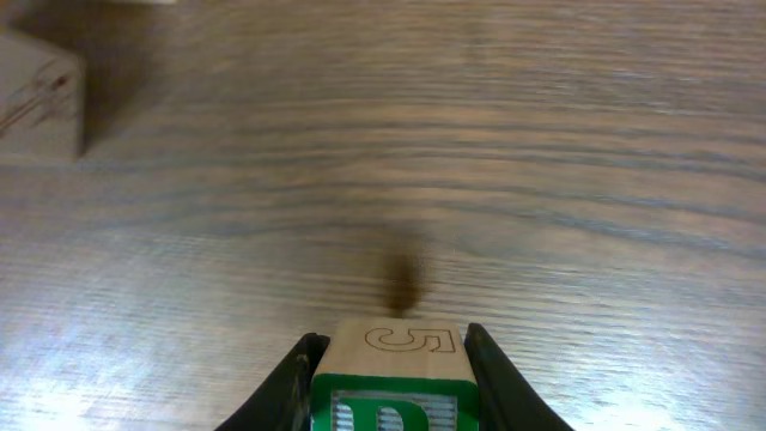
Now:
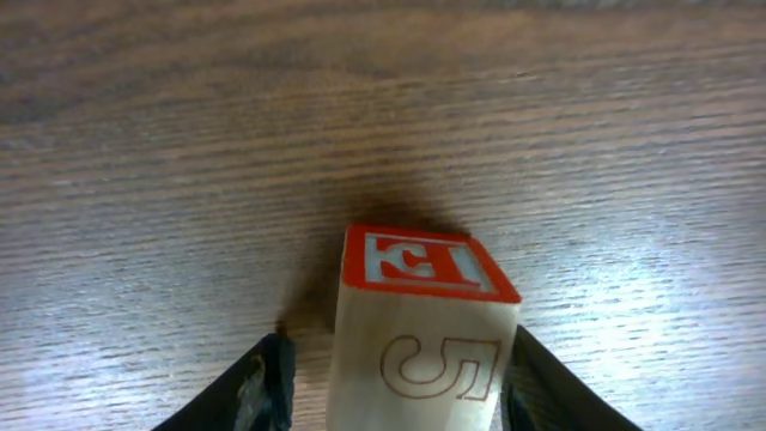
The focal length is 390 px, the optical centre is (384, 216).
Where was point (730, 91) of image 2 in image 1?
[728, 311]
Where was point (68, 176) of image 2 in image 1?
[240, 277]
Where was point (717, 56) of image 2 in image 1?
[718, 285]
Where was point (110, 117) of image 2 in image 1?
[283, 245]
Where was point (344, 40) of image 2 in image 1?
[455, 226]
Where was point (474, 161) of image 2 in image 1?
[530, 324]
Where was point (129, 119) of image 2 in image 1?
[295, 248]
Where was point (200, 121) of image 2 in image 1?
[343, 259]
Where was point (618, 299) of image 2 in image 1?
out of view
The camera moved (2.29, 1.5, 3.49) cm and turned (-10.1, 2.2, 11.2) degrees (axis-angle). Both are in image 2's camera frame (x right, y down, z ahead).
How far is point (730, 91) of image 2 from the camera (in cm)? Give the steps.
In image 1: (728, 311)
Lens distortion: small
Corrected for the turn = (728, 311) rotated by (10.1, -2.2, -11.2) degrees = (703, 175)
Disparity in y = 175 − 91 = 84 px
Pixels from centre = 175 − 216 = -41 px
Depth = (focal length × move down − pixels from centre × move ahead) / disparity = (390 × 1.5 − (-41) × 3.49) / 84 = (585 − (-143.09)) / 84 = 728.09 / 84 = 8.7 cm
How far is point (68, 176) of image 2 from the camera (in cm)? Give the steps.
In image 1: (240, 277)
Lens distortion: small
Corrected for the turn = (240, 277) rotated by (10.1, -2.2, -11.2) degrees = (234, 237)
Disparity in x = 234 − 68 = 166 px
Pixels from centre = 234 − 384 = -150 px
Depth = (focal length × move right − pixels from centre × move ahead) / disparity = (390 × 2.29 − (-150) × 3.49) / 166 = (893.1 − (-523.5)) / 166 = 1416.6 / 166 = 8.5 cm
